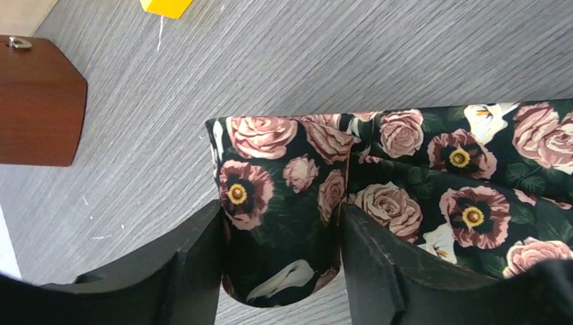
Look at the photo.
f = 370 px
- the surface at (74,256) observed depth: 0.373m.
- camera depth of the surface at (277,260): 0.131m.
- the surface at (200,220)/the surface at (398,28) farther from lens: The surface at (398,28).
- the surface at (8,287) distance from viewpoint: 0.038m.
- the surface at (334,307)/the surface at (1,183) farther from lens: The surface at (1,183).
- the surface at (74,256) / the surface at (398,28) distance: 0.373m.
